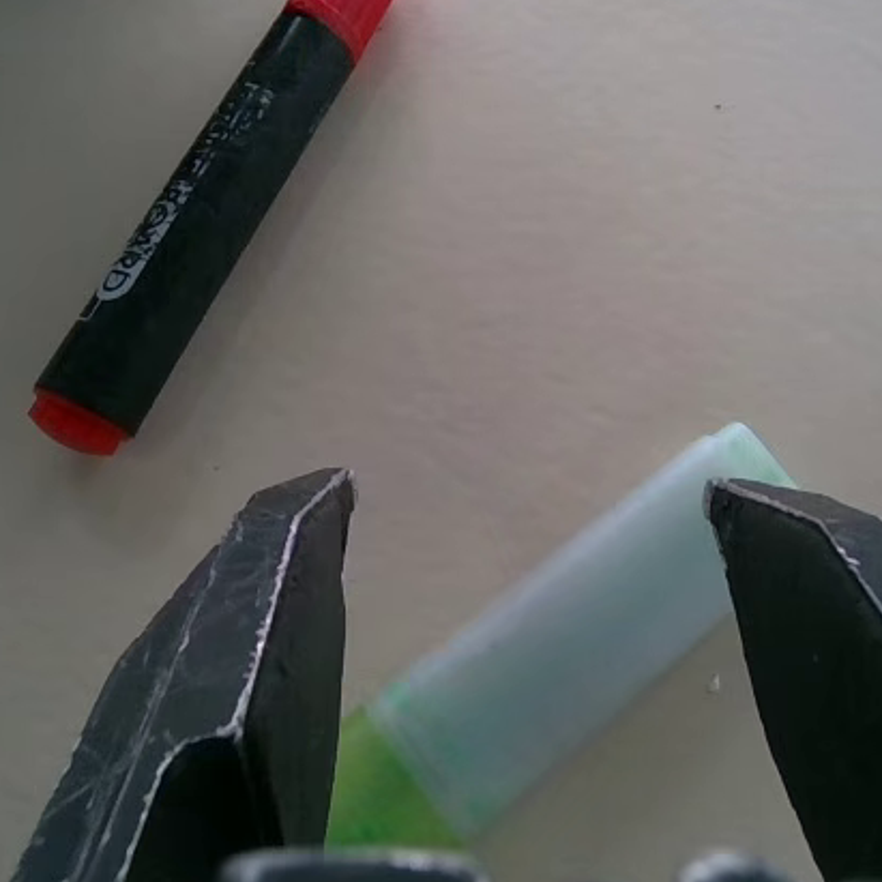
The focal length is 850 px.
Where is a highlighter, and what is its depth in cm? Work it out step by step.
Pixel: (554, 647)
Edge pixels: (507, 593), (608, 721)
Span in the image = √((608 - 507)² + (721 - 593)²) = 163 px
Real span ≈ 2.4 cm
Distance from the camera = focal length × real span / span in the image = 850 × 2.4 / 163 = 12.5 cm
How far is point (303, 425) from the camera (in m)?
0.15
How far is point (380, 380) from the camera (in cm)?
15.1
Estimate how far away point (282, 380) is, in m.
0.15
